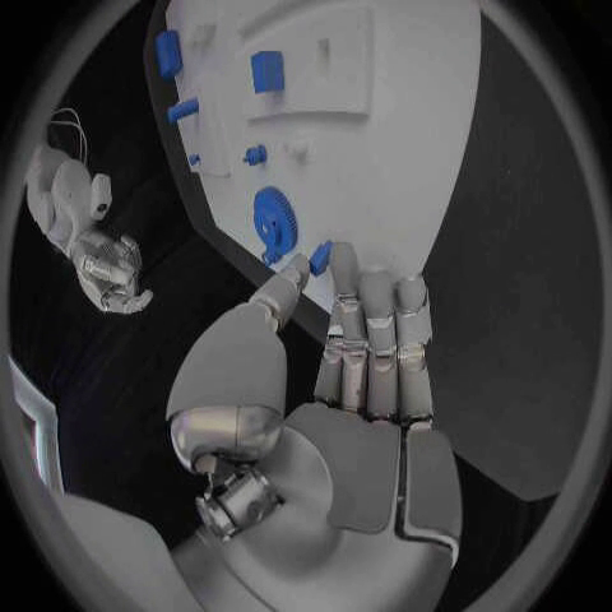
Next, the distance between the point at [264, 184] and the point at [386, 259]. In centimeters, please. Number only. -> 13.5
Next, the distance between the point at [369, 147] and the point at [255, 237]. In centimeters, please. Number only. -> 20.3
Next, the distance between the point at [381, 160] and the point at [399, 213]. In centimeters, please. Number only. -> 2.9
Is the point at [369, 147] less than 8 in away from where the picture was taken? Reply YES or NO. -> YES
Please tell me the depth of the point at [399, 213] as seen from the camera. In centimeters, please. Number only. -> 9.6
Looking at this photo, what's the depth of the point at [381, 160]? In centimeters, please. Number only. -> 8.3
